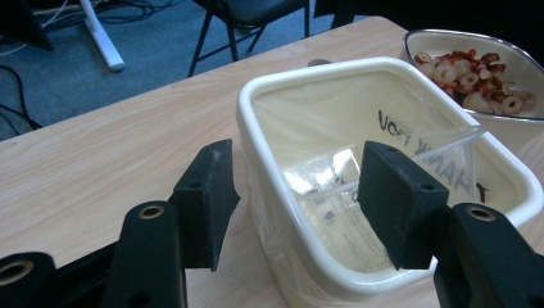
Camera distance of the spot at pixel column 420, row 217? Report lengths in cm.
Roughly 7.5 centimeters
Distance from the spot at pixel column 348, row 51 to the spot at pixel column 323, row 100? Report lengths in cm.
Roughly 31.9 centimeters
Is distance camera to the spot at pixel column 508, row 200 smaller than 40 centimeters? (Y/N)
Y
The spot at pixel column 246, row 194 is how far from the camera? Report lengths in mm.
Roughly 315 millimeters
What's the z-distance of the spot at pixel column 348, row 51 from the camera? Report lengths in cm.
Roughly 51.3 centimeters
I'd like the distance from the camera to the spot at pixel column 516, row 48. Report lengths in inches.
Roughly 12.1 inches
